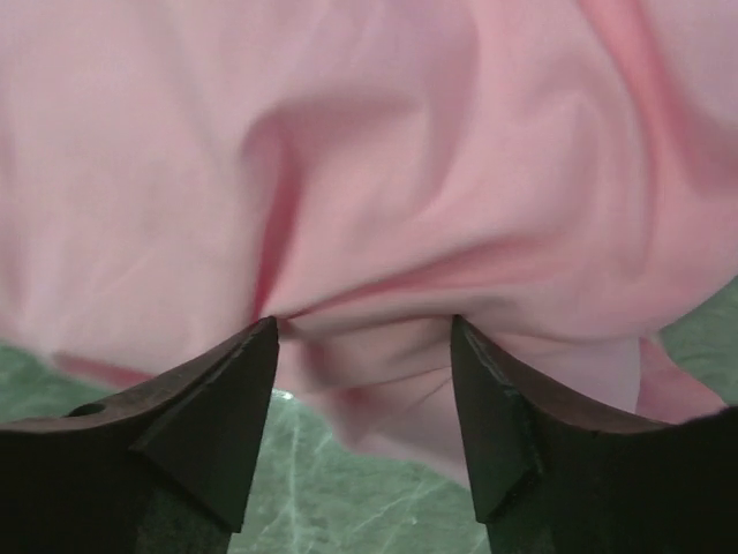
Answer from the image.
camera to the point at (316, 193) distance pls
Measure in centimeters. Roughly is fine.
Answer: 13 cm
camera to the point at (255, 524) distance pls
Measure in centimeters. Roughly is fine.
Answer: 34 cm
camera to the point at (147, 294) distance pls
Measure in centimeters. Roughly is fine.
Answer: 14 cm
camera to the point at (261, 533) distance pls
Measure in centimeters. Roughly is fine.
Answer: 34 cm
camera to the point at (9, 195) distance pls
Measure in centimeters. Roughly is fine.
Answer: 15 cm
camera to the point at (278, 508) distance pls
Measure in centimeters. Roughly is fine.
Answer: 33 cm
